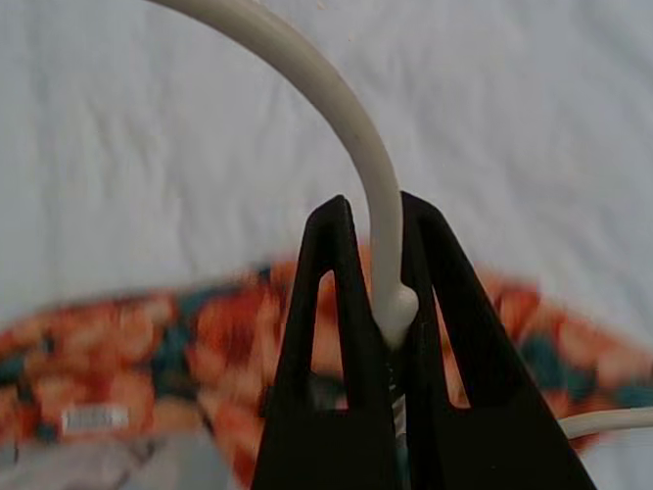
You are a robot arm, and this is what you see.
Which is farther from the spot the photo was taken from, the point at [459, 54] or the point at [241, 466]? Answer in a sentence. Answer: As for the point at [459, 54] and the point at [241, 466], the farther away is the point at [459, 54].
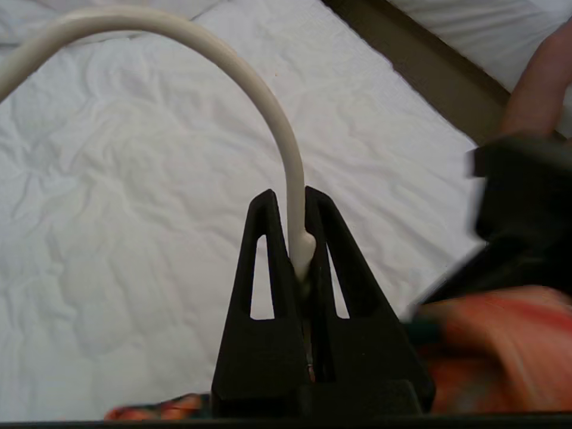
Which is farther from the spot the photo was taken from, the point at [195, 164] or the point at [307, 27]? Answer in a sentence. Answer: As for the point at [195, 164] and the point at [307, 27], the farther away is the point at [307, 27].
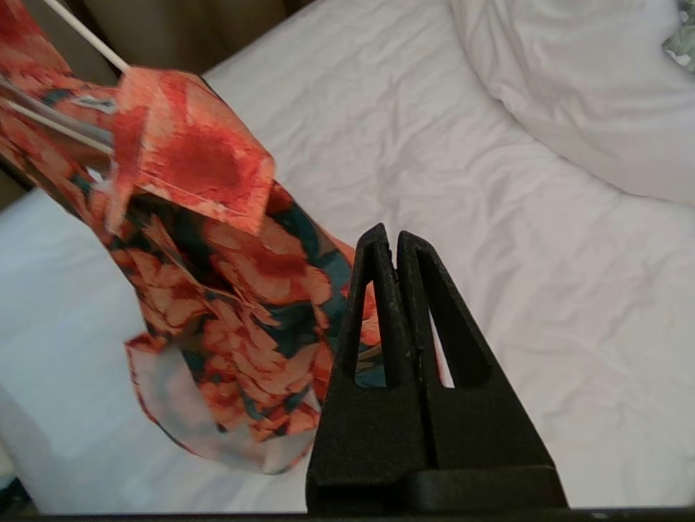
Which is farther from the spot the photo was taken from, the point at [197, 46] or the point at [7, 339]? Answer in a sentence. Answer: As for the point at [197, 46] and the point at [7, 339], the farther away is the point at [197, 46].
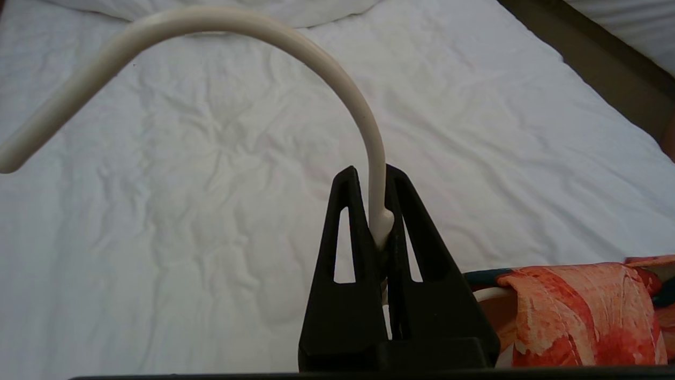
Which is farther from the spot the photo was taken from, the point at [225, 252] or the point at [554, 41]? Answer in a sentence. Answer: As for the point at [225, 252] and the point at [554, 41], the farther away is the point at [554, 41].
